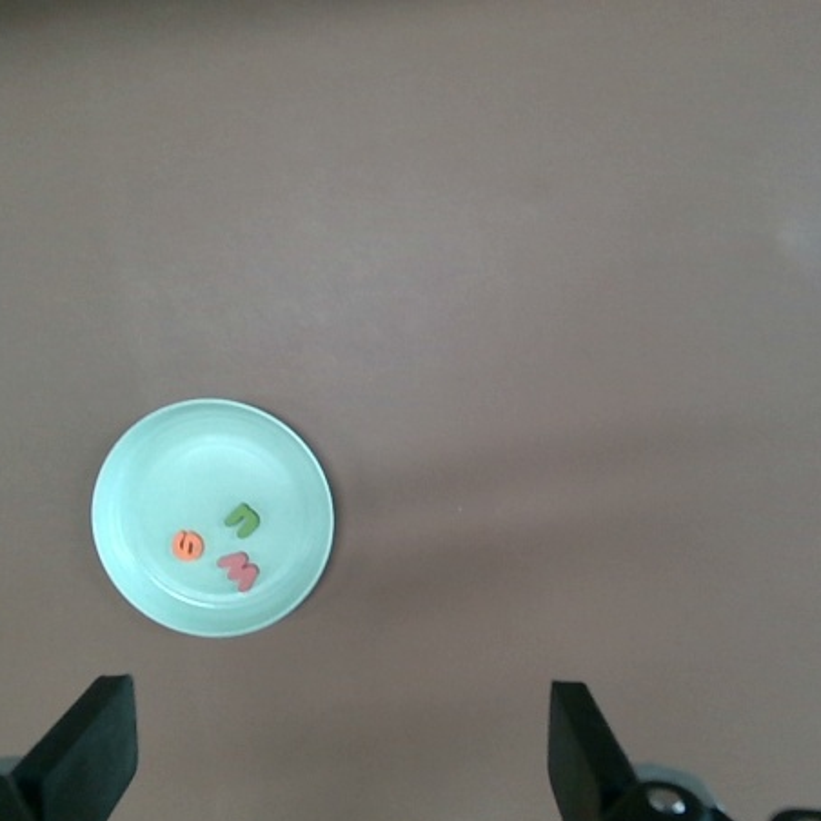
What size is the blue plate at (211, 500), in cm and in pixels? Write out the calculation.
Actual size ≈ 19.8 cm
Opposite edges: (93, 518), (333, 518)
Size in pixels = 333 − 93 = 240 px
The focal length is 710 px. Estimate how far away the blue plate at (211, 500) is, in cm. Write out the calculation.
Distance from the camera = focal length × actual size / size in pixels = 710 × 19.8 / 240 = 58.6 cm
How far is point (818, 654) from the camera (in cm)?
61.1
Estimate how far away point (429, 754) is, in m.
0.62
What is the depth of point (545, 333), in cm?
58.4
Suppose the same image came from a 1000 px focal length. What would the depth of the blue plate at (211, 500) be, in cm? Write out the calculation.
Distance from the camera = focal length × actual size / size in pixels = 1000 × 19.8 / 240 = 82.5 cm
